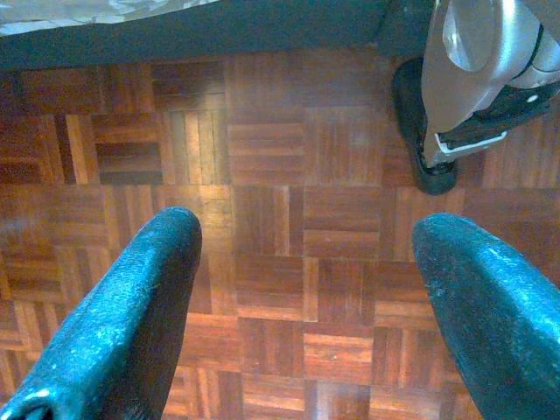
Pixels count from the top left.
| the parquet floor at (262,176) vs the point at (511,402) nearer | The point at (511,402) |
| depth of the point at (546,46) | 7.5 inches |
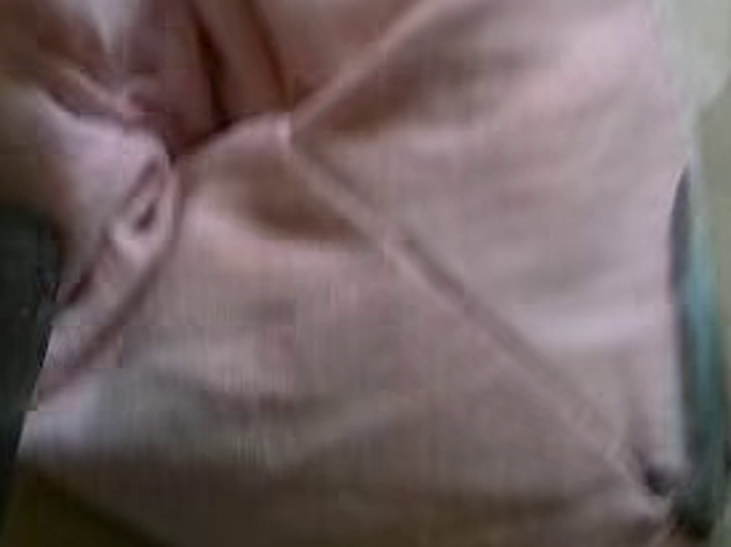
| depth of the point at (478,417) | 3.7 inches |
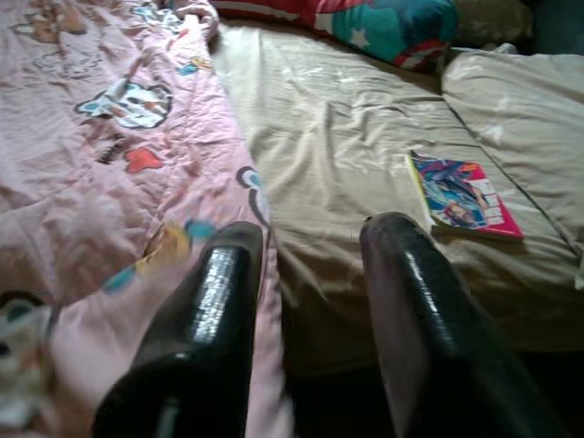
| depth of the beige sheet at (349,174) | 26.5 inches |
